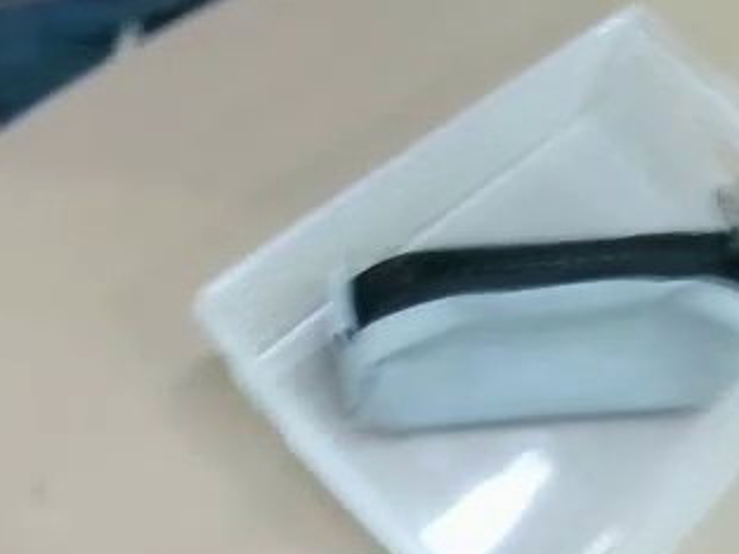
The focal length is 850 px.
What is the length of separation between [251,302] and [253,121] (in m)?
0.156

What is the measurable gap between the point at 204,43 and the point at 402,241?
0.191 m

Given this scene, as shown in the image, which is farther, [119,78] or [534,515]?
[119,78]

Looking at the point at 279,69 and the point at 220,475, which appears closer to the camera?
the point at 220,475

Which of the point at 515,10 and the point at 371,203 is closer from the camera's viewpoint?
the point at 371,203

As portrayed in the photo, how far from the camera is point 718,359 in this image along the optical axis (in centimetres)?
37.4

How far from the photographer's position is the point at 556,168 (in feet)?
1.646

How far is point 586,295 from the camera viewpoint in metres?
0.336

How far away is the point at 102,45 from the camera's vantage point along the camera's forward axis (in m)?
0.550

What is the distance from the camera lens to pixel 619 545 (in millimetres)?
394

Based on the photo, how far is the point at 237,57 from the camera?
1.702 ft

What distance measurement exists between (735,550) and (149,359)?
1.054 ft

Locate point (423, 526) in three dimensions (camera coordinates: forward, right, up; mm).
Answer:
(396, 24, -119)

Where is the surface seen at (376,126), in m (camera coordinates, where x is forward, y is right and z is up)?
(0.505, 0.002, 0.090)

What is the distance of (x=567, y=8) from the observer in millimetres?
574

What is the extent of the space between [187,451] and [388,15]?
0.311 m

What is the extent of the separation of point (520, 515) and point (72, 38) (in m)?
0.408

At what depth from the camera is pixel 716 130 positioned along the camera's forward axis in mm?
460

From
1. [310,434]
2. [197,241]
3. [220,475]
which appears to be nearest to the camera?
[310,434]

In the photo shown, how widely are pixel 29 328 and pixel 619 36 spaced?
14.39 inches

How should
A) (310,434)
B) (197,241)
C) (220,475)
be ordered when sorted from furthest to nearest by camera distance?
(197,241) > (220,475) > (310,434)

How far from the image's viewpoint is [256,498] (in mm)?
396

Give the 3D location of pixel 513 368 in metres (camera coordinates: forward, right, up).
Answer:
(0.382, 0.065, -0.042)
